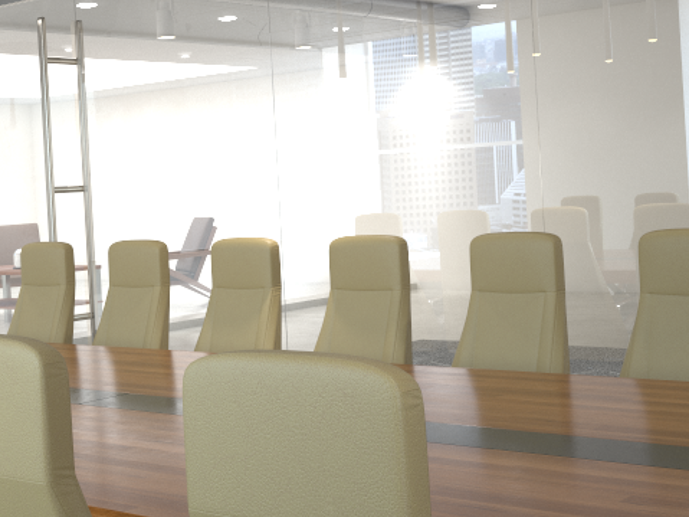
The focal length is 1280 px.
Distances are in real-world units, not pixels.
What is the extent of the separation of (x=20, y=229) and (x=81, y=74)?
149 cm

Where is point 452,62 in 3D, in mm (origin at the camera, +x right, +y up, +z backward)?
(657, 1199, -7826)

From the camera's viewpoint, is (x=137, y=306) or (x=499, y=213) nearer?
(x=137, y=306)

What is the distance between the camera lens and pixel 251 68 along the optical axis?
881 centimetres

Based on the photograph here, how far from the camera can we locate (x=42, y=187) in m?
10.3

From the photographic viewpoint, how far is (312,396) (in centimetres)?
190

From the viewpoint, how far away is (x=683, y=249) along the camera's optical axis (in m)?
5.18

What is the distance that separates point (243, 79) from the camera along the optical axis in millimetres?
8854

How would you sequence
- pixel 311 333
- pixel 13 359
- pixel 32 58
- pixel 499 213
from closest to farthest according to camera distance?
pixel 13 359, pixel 499 213, pixel 311 333, pixel 32 58

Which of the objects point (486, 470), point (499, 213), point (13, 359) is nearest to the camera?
point (13, 359)

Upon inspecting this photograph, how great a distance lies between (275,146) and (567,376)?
4.24 metres

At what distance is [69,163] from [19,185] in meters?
0.67

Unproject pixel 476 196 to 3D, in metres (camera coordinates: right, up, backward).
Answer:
(0.80, 0.38, -7.80)

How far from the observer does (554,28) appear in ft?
24.3

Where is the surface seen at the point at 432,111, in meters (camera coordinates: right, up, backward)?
(0.54, 0.91, -7.95)

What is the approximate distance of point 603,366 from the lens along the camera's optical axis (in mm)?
7401

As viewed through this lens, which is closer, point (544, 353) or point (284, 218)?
point (544, 353)

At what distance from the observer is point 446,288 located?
7.99m

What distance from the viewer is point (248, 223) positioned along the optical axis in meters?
8.93

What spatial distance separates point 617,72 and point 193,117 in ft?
10.8

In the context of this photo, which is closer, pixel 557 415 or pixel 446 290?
pixel 557 415

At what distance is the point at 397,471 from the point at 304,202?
683 cm

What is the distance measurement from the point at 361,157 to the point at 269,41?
43.9 inches
